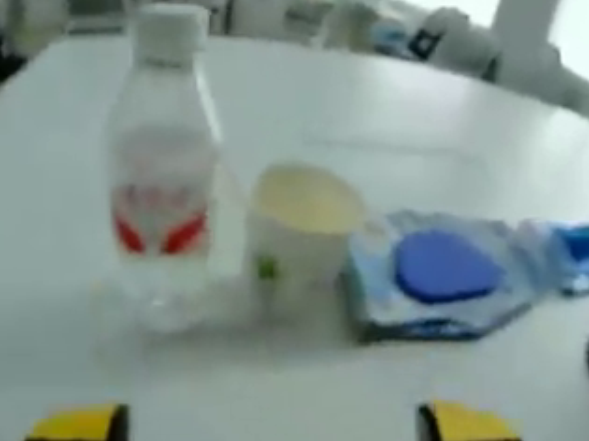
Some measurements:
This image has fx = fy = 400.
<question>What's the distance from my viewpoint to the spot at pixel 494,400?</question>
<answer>The spot at pixel 494,400 sits about 21.9 cm away.</answer>
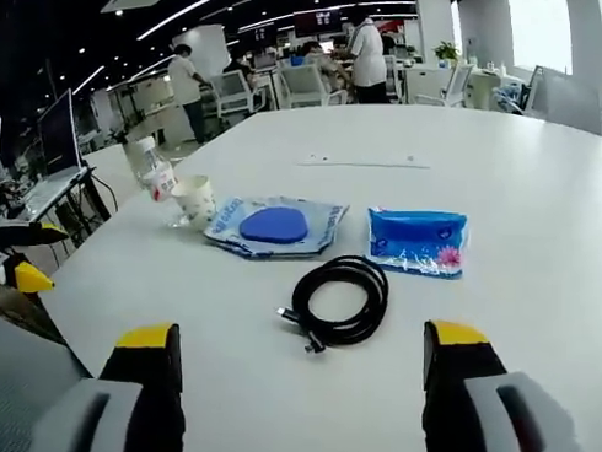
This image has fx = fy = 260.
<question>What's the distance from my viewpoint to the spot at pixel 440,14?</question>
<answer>The spot at pixel 440,14 sits about 327.8 cm away.</answer>
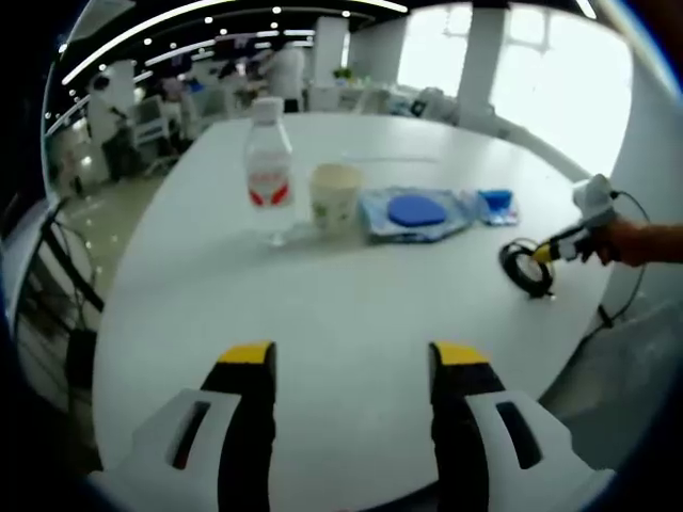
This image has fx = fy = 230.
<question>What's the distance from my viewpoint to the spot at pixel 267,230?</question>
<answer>The spot at pixel 267,230 sits about 26.3 cm away.</answer>
